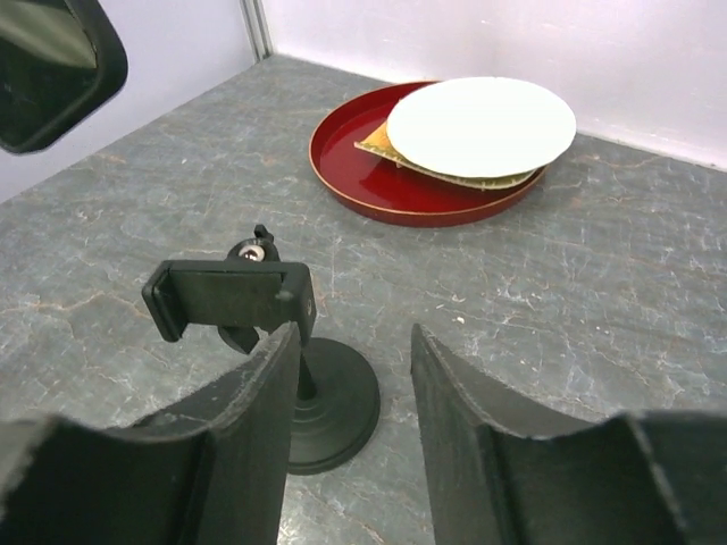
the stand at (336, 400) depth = 34.3 centimeters
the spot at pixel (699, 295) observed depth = 39.5 centimeters
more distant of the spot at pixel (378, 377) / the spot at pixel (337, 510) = the spot at pixel (378, 377)
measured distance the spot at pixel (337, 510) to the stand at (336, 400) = 7.6 centimeters
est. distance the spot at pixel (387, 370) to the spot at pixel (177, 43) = 70.9 centimeters
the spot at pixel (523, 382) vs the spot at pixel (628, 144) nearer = the spot at pixel (523, 382)
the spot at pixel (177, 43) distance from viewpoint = 76.6 centimeters
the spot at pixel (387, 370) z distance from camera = 37.4 centimeters
